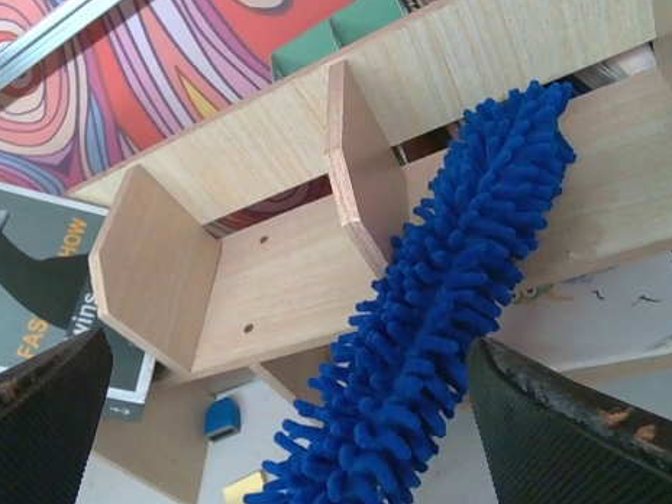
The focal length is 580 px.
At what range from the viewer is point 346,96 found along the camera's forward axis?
1.208 feet

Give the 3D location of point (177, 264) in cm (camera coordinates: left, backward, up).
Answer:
(13.0, -46.3, -1.0)

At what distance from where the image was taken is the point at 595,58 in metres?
0.390

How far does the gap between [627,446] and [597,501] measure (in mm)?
12

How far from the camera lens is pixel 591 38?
38.0 cm

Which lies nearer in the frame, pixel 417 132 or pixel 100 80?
pixel 417 132

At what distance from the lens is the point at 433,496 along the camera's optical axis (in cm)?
54.1

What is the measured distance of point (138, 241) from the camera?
42.9cm

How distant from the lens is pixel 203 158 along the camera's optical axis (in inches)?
17.86

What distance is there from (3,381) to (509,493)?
10.4 cm

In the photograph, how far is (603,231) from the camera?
1.117ft

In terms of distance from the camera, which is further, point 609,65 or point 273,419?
point 273,419

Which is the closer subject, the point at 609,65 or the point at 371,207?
the point at 371,207

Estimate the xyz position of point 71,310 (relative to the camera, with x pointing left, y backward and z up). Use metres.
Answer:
(0.202, -0.422, -0.045)

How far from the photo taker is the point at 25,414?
9.7 cm

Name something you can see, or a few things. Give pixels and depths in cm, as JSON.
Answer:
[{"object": "upright divider", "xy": [361, 165], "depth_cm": 35.2}, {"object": "spiral notebook", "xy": [643, 310], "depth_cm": 41.3}]

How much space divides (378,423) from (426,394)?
2.9 centimetres
